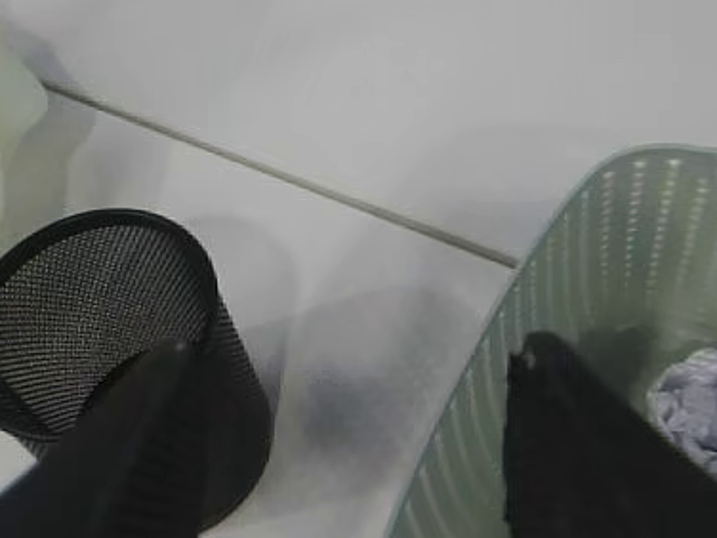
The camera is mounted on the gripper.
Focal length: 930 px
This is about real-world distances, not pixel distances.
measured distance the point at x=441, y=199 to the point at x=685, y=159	5.3 inches.
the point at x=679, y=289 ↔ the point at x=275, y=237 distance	7.0 inches.
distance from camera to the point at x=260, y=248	17.1 inches.
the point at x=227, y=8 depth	20.7 inches.
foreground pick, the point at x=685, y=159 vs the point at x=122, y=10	The point at x=685, y=159.
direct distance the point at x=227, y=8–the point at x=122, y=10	2.5 inches.
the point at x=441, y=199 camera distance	17.1 inches.
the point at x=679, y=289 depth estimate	14.8 inches.
